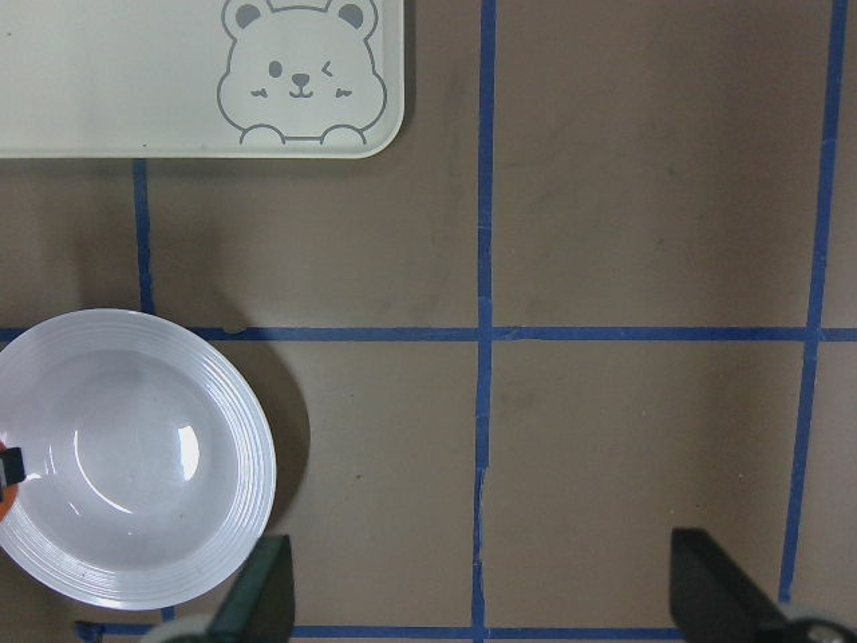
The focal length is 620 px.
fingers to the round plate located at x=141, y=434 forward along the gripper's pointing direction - 11.7 inches
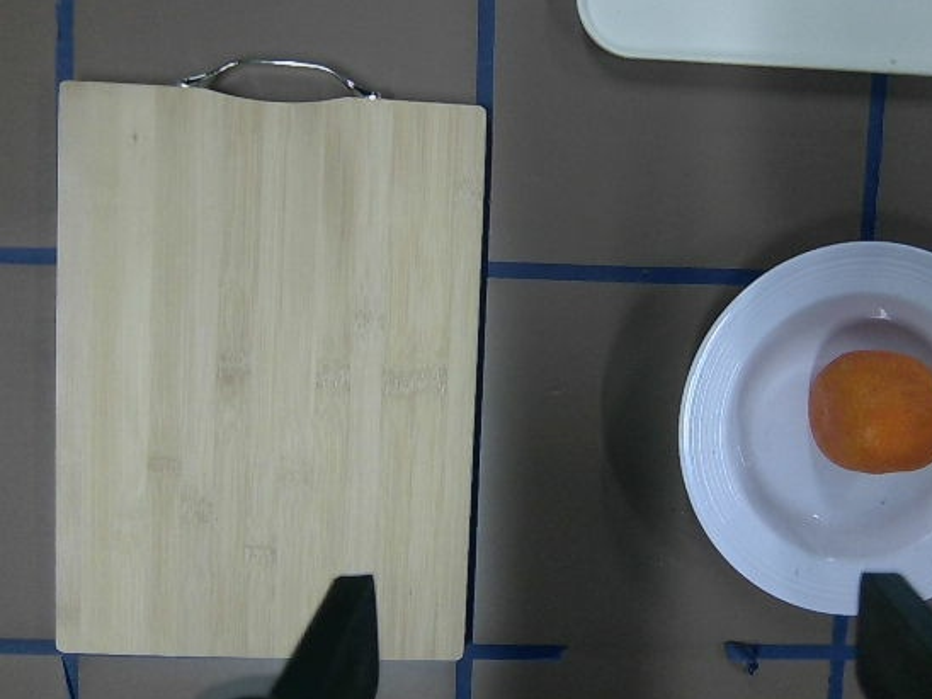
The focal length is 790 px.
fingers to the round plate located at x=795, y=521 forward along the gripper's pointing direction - 12.5 inches
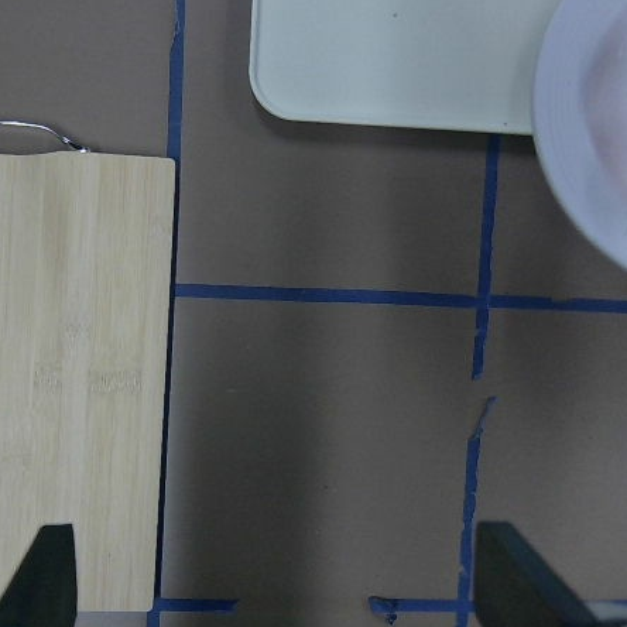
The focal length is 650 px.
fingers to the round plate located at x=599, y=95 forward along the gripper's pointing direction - 11.6 inches
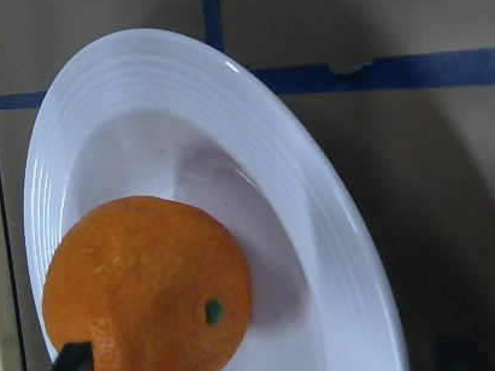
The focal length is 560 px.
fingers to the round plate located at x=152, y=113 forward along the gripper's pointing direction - 2.4 inches
